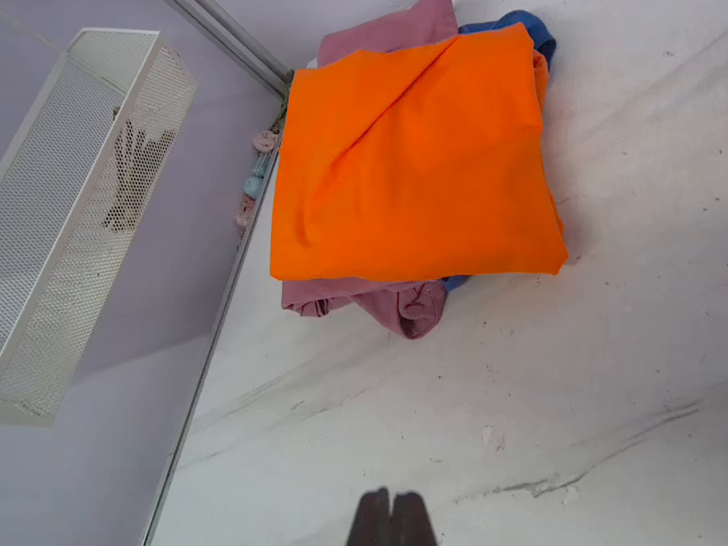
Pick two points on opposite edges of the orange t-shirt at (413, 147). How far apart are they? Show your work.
True span ≈ 15.5 cm
Opposite edges: (408, 49), (420, 279)
Span in the image = √((420 − 408)² + (279 − 49)²) = 230 px
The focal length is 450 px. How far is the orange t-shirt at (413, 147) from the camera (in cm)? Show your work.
Distance = focal length × true span ÷ span in the image = 450 × 15.5 ÷ 230 = 30.3 cm
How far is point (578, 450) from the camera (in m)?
0.24
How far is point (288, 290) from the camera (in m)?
0.39
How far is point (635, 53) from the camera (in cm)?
31.1
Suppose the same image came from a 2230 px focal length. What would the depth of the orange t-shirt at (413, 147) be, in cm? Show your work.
Distance = focal length × true span ÷ span in the image = 2230 × 15.5 ÷ 230 = 150.3 cm
